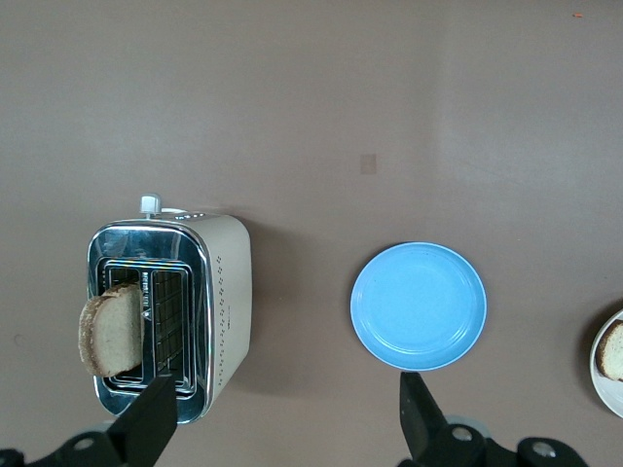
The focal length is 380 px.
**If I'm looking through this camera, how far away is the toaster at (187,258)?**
42.4 cm

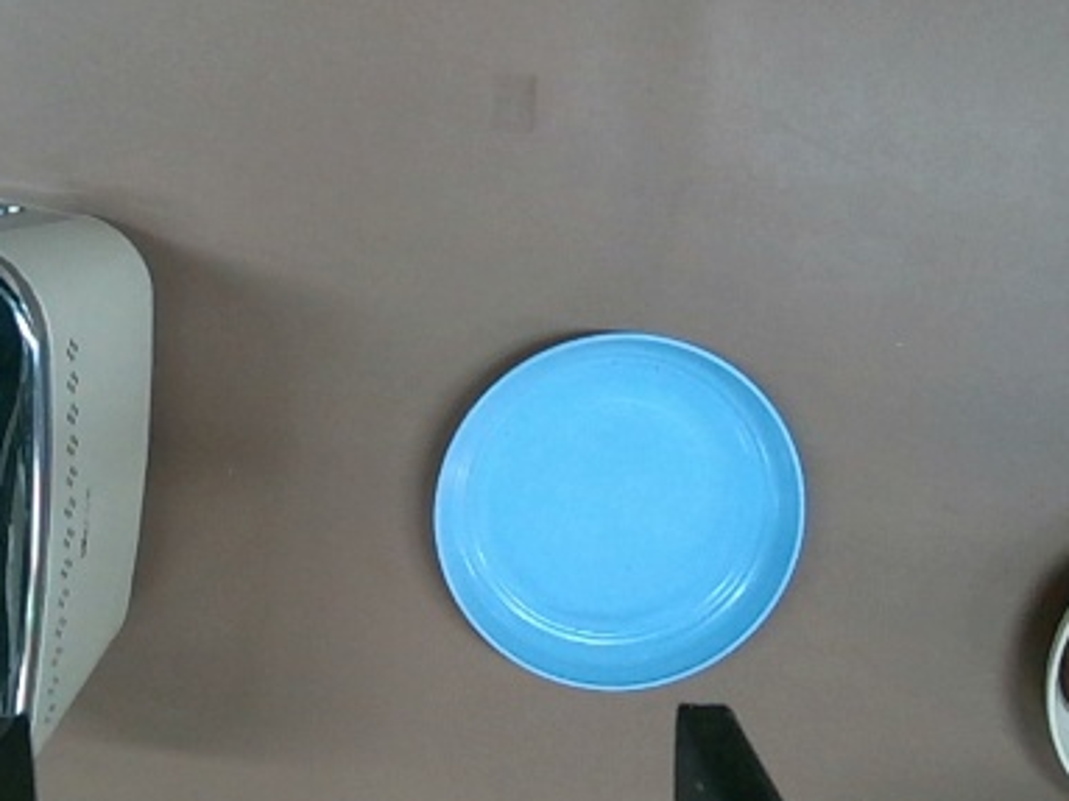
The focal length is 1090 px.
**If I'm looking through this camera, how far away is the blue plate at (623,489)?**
59.4 cm

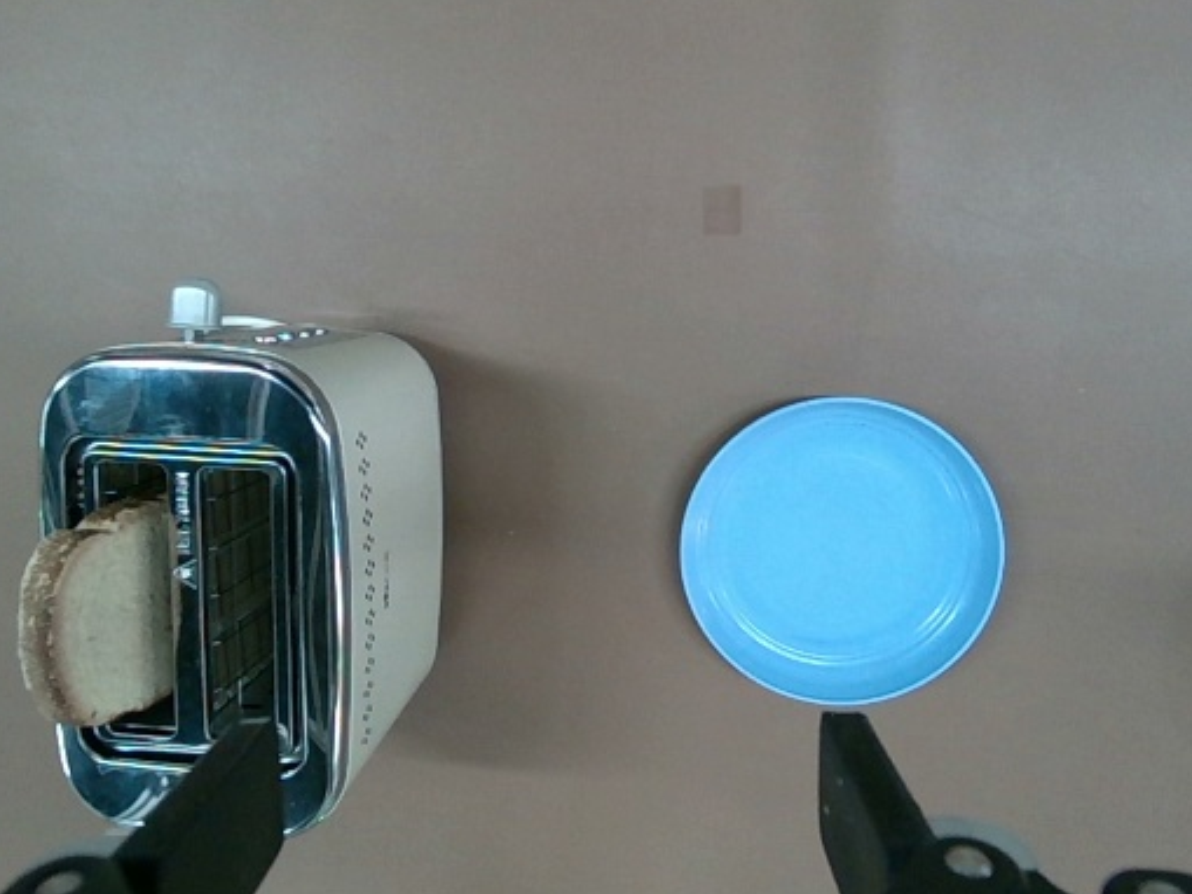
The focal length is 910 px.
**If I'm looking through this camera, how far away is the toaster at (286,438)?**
42.2 cm

